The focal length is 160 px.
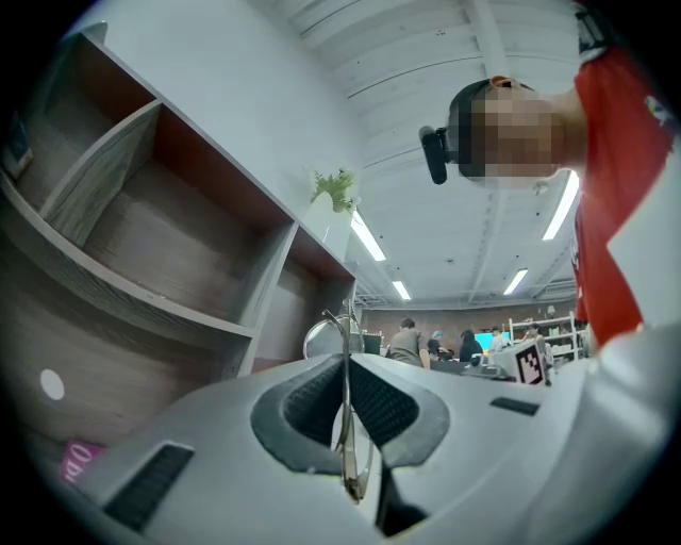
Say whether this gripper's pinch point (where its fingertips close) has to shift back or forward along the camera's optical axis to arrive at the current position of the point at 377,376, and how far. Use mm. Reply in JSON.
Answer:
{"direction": "back", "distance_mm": 33}

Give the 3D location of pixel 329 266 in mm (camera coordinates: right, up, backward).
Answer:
(-35, 21, -437)

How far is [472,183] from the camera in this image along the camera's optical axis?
146.9cm

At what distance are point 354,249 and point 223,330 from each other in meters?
3.120

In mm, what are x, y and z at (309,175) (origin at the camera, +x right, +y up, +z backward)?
(-123, 374, -538)

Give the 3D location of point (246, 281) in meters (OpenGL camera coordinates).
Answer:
(-0.188, -0.014, -0.287)

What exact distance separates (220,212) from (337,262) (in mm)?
293

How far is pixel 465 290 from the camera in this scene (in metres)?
3.816

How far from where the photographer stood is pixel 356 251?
3262 mm

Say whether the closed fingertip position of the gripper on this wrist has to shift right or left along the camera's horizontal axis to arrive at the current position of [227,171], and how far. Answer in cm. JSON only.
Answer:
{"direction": "left", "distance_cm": 19.0}

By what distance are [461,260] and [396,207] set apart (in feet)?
6.264

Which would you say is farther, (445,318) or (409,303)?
(409,303)

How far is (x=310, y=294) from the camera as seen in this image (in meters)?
0.493

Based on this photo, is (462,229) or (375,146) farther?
(462,229)

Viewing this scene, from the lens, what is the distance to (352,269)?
1.625 ft

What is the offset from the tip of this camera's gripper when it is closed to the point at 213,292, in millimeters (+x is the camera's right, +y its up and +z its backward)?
(-258, 19, -152)

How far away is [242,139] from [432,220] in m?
2.529

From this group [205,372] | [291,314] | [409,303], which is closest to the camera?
[205,372]

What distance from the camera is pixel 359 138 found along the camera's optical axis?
108.3cm

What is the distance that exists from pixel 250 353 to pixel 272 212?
0.241 m

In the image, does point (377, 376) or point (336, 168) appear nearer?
point (377, 376)

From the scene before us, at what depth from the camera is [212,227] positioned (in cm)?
26.4

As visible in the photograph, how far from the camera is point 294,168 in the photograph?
474 millimetres

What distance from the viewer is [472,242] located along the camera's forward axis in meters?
2.317

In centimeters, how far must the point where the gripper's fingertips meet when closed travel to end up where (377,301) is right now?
522.0

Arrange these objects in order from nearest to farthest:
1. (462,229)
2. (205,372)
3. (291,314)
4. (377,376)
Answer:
1. (377,376)
2. (205,372)
3. (291,314)
4. (462,229)

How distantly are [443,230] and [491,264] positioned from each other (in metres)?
1.608
